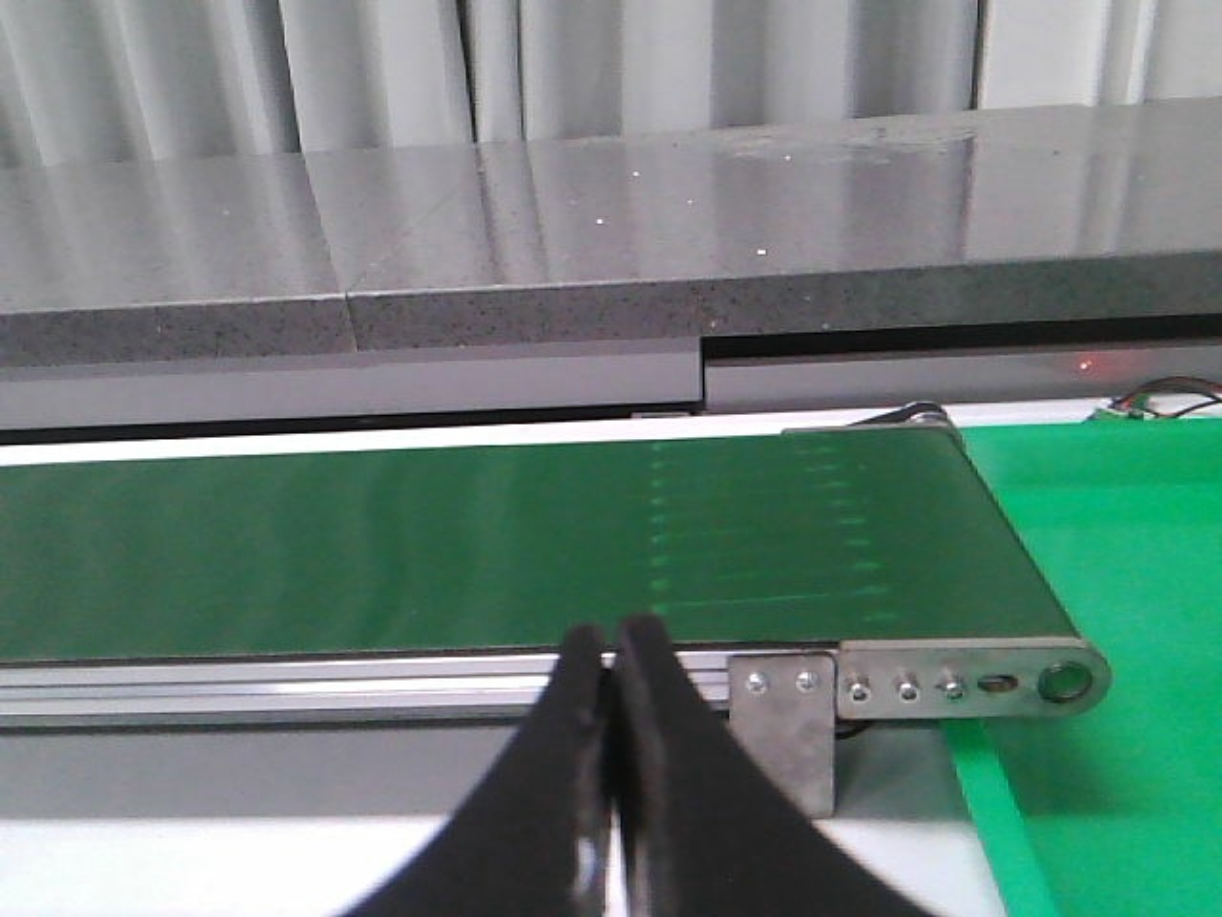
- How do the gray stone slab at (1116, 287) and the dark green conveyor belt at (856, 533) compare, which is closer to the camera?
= dark green conveyor belt
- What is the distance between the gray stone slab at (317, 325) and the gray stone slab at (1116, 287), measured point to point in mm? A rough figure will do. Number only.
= 479
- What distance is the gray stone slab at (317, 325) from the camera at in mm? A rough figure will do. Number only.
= 587
